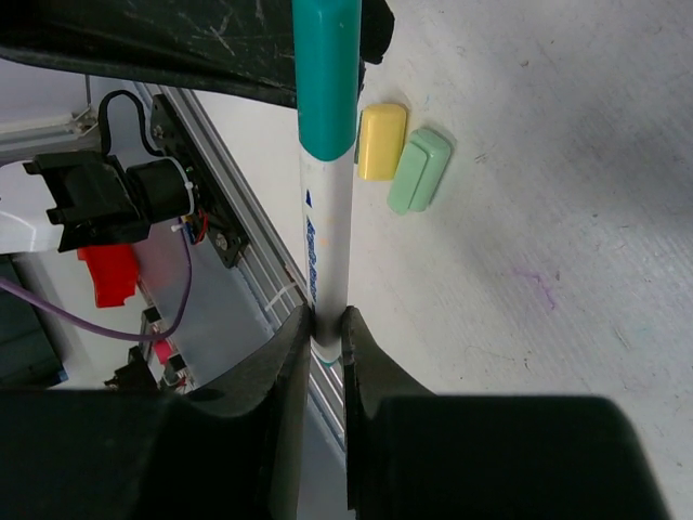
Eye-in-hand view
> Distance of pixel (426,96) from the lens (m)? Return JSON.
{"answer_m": 0.216}
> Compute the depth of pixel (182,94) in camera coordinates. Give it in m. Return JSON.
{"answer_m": 0.425}
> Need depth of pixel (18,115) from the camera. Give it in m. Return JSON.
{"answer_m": 0.630}
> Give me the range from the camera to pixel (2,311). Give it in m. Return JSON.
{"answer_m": 1.888}
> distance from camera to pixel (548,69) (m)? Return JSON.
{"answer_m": 0.169}
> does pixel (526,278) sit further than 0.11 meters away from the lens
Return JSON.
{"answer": true}
